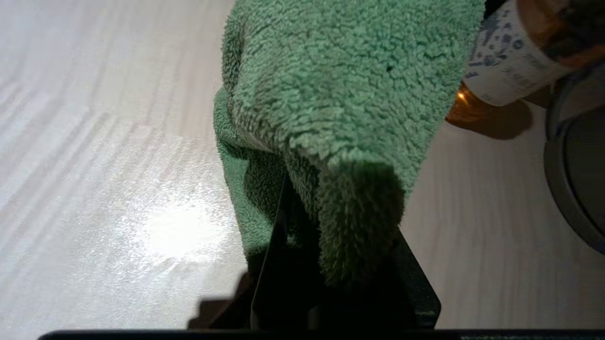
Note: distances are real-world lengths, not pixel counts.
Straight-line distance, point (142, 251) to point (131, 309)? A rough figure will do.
3 cm
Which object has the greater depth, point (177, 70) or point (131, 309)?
Point (177, 70)
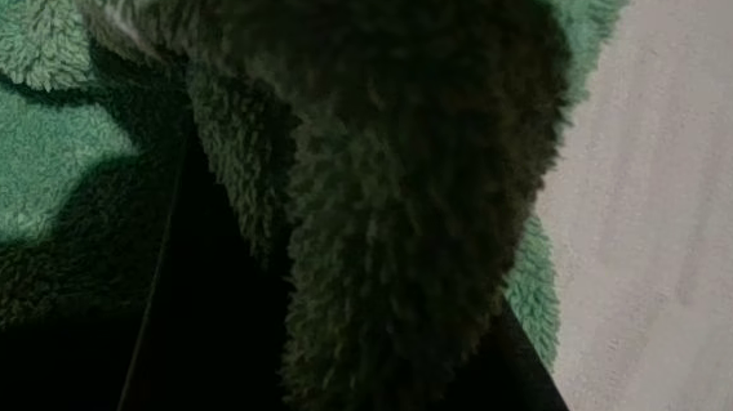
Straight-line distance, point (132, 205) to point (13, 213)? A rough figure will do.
2 cm
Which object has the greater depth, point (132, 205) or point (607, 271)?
Point (607, 271)
